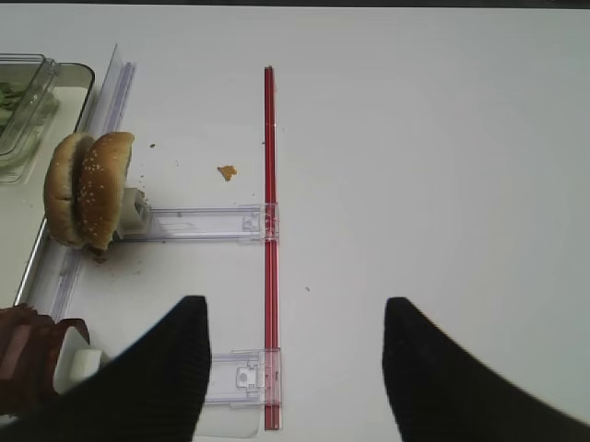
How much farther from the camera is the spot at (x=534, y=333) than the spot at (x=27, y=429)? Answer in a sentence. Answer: It's 25.3 cm farther away.
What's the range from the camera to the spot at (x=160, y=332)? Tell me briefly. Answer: 9.5 cm from the camera.
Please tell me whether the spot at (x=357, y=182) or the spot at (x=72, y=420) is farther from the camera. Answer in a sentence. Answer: That's the spot at (x=357, y=182).
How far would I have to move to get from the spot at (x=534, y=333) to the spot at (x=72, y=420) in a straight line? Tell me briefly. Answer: Estimated: 32.4 cm.
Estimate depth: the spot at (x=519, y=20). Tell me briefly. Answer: Depth: 54.6 cm.
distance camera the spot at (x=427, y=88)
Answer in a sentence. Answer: The spot at (x=427, y=88) sits about 46.8 cm away.
